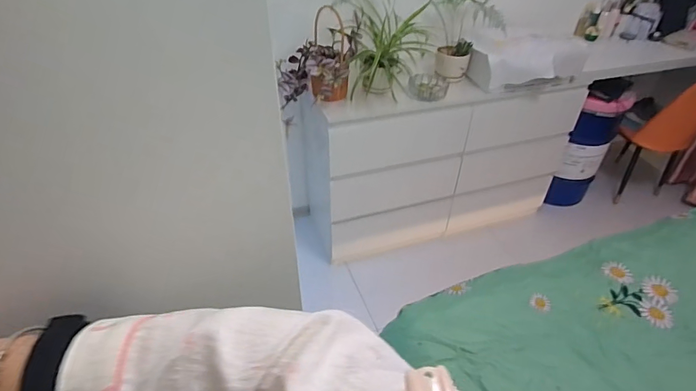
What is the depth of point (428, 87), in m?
1.550
